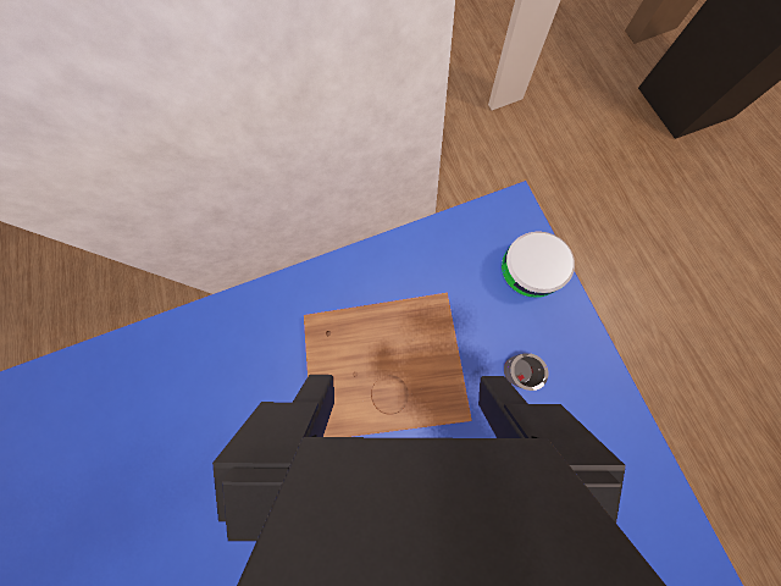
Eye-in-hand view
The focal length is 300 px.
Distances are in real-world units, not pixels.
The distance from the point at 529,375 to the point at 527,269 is 137 mm.
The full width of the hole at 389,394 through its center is 49 mm.
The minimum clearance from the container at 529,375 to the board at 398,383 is 53 mm.
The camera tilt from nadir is 15°.
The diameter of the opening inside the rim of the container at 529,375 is 35 mm.
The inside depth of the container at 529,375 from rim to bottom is 37 mm.
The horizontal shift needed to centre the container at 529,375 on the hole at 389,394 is 172 mm.
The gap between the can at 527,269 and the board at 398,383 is 82 mm.
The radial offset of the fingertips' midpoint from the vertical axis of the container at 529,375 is 135 mm.
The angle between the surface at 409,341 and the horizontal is 0°.
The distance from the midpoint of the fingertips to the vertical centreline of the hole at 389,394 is 42 mm.
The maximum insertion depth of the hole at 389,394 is 5 mm.
